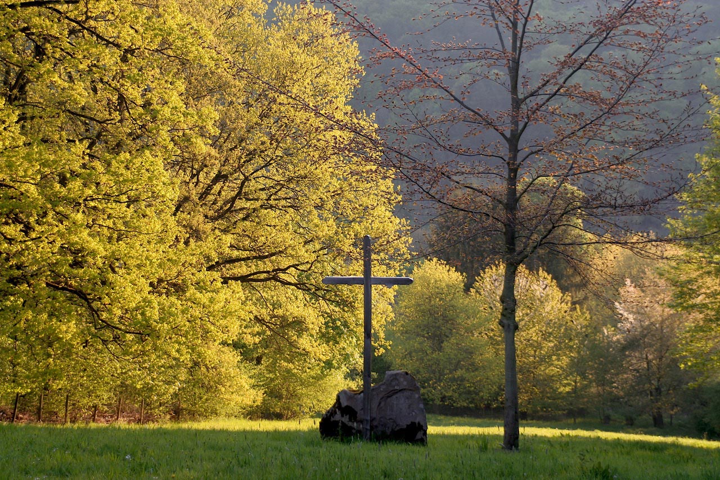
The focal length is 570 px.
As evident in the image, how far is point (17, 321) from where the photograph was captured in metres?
11.2

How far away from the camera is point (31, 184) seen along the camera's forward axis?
10.9 m

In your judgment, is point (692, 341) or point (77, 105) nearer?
point (77, 105)

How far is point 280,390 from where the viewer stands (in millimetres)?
29969

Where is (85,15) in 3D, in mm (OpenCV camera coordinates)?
(-6414, -5239, 13305)

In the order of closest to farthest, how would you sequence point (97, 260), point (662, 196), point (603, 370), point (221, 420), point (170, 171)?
point (662, 196) < point (97, 260) < point (170, 171) < point (221, 420) < point (603, 370)

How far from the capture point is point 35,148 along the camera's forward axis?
10891 millimetres

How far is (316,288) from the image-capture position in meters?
19.2

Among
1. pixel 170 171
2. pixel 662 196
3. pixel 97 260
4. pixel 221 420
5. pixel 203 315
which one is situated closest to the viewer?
pixel 662 196

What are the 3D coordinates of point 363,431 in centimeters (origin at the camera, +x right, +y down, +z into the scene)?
(5, 318, 946)

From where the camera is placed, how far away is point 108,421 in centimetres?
2217

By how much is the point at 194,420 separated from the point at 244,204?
9371 millimetres

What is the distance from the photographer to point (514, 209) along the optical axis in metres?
10.1

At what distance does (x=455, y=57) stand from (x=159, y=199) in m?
7.41

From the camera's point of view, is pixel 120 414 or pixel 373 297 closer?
pixel 373 297

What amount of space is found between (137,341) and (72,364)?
59.1 inches

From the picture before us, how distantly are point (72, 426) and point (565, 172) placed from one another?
35.7 ft

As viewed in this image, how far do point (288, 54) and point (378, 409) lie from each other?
39.8 feet

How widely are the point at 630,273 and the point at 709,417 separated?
888 inches

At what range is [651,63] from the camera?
944cm

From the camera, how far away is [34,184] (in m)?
11.0

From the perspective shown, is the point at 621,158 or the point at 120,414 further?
the point at 120,414

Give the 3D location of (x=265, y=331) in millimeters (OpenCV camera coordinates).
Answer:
(-3837, 3689, 23078)
